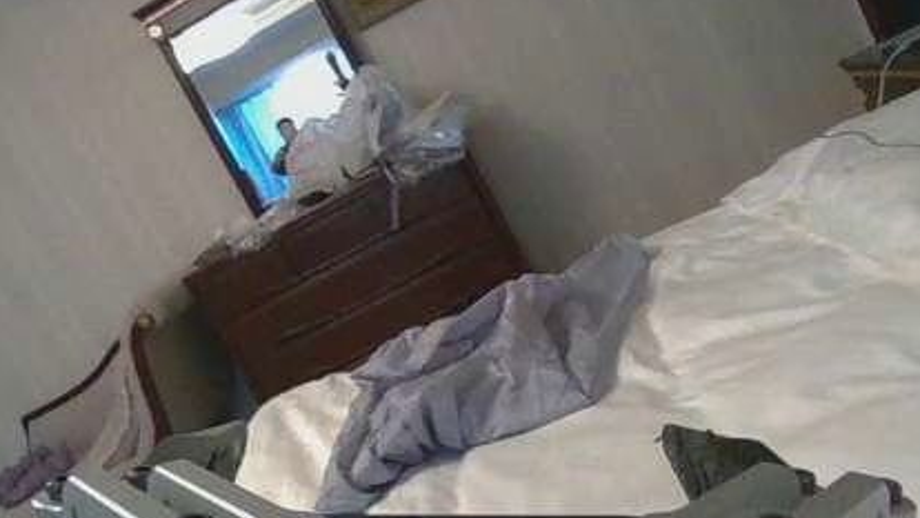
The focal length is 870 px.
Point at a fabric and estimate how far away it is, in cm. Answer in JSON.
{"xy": [478, 376], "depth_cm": 113.6}
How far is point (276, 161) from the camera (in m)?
3.62
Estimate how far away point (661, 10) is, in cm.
343.9
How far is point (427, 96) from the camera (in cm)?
357.0
